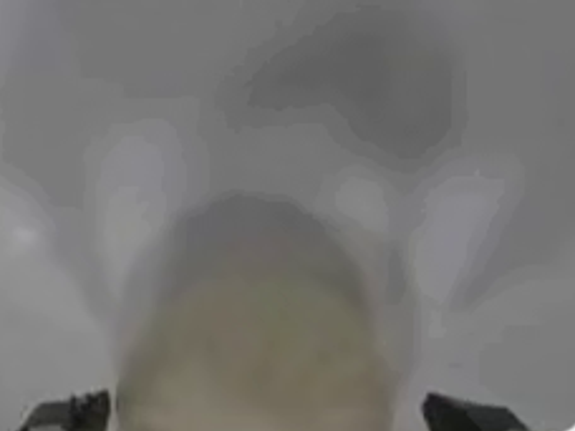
**Depth estimate for the baozi near x=255, y=361, please.**
26.1 centimetres.

**Under 14 centimetres from the camera, the spot at x=46, y=127?**
No.

**need distance the spot at x=46, y=127 to the baozi near x=255, y=361**
9.6 centimetres.

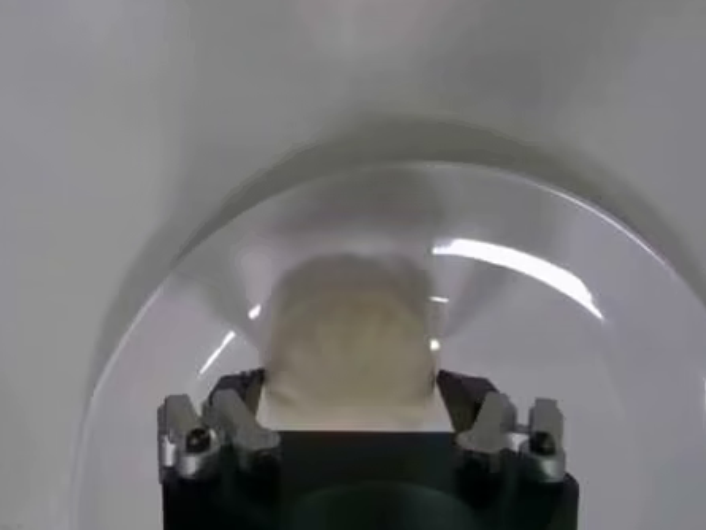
**Depth estimate for the steamer near x=346, y=338, please.**
23.7 centimetres.

**Under 40 centimetres from the camera, the spot at x=478, y=96?**
Yes.

**need distance the spot at x=235, y=354 to the steamer near x=346, y=338**
5.2 centimetres.

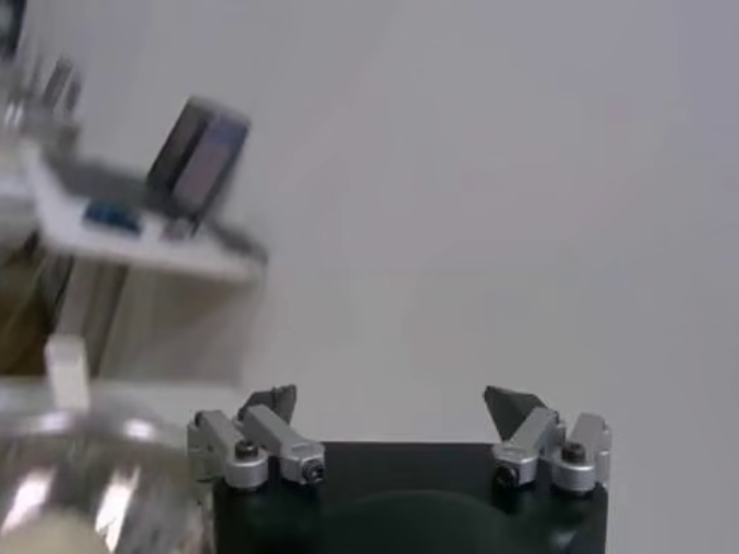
**Depth estimate for the spot at x=127, y=116, please.**
136.5 centimetres.

**Under 20 centimetres from the camera, the spot at x=610, y=253?**
No.

**need distance the spot at x=331, y=374 to the spot at x=127, y=116**
102.8 centimetres.

